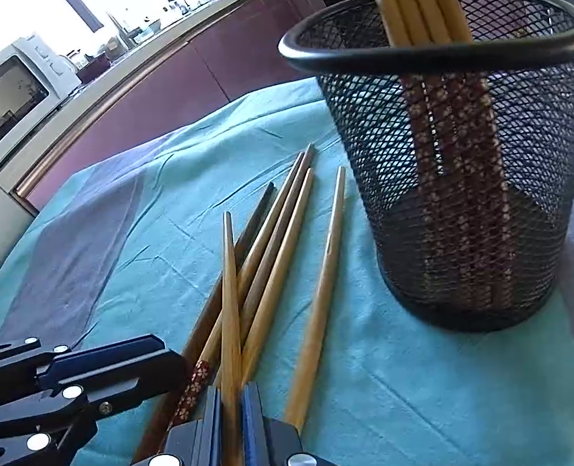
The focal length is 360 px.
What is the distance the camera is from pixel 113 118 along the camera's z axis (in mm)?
715

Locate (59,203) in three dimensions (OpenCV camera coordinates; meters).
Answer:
(-0.293, -0.053, 0.402)

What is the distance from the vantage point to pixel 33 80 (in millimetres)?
684

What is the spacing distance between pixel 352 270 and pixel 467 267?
0.186ft

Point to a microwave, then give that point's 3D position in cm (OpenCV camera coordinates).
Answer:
(0, 100), at (-65.7, -37.5, 62.0)

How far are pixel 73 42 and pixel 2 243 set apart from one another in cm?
134.9

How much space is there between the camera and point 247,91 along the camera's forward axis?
121.8 cm

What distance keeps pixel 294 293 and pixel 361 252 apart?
0.034 m

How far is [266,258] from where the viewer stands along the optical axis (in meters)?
0.164

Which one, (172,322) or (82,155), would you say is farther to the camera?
(82,155)

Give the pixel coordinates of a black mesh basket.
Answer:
(468, 233)

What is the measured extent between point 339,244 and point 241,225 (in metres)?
0.063

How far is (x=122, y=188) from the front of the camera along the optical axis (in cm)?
29.1

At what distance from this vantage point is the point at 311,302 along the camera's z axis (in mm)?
140

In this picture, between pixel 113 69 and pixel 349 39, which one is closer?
pixel 349 39

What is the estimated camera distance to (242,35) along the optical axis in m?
1.235

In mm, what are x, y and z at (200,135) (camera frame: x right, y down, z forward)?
(-72, -89, 301)

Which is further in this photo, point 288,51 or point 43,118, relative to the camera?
point 43,118

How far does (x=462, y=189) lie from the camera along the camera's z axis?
9.1 cm
